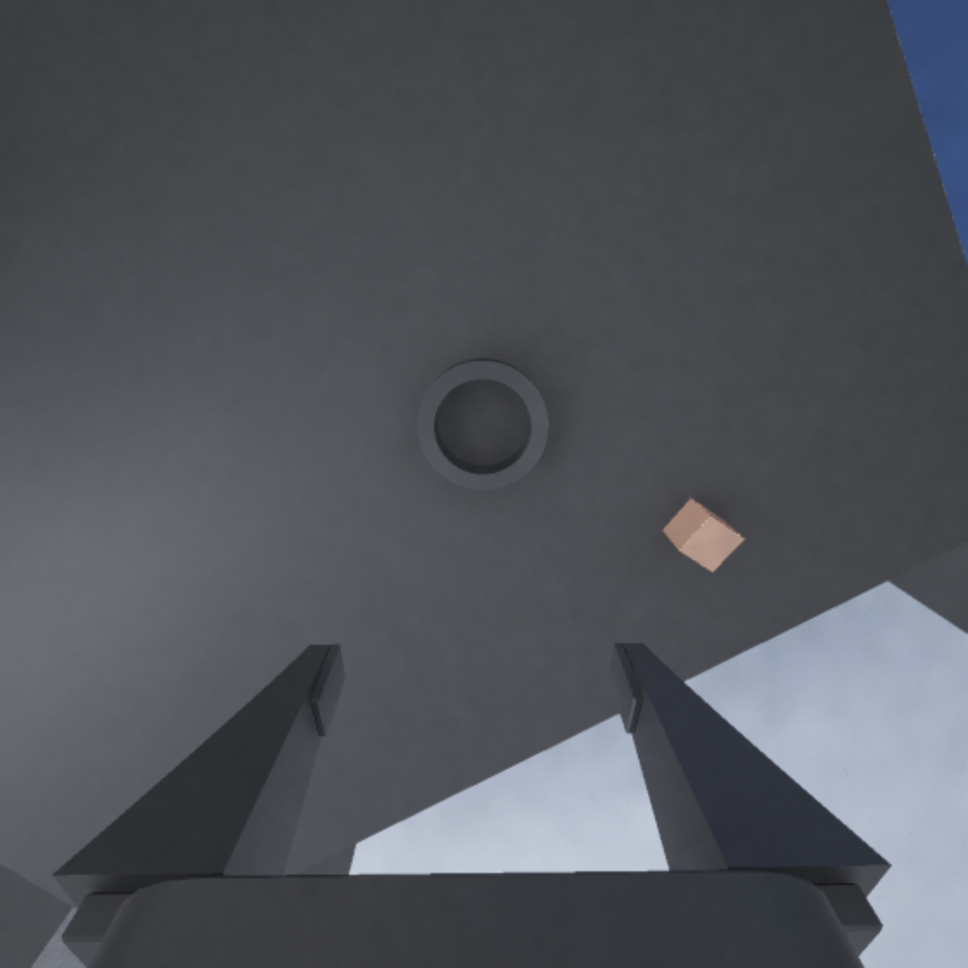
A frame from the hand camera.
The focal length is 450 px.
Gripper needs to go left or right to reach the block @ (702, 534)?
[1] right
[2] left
[1] right
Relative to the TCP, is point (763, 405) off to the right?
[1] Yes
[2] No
[1] Yes
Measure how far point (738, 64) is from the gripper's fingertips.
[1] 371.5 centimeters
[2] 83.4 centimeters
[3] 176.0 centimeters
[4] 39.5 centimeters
[4] 39.5 centimeters
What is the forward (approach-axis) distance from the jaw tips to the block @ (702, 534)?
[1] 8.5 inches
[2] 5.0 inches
[1] 8.5 inches
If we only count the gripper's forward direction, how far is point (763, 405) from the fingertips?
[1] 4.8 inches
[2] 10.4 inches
[2] 10.4 inches
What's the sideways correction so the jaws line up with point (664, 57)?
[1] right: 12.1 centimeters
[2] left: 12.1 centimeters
[1] right: 12.1 centimeters
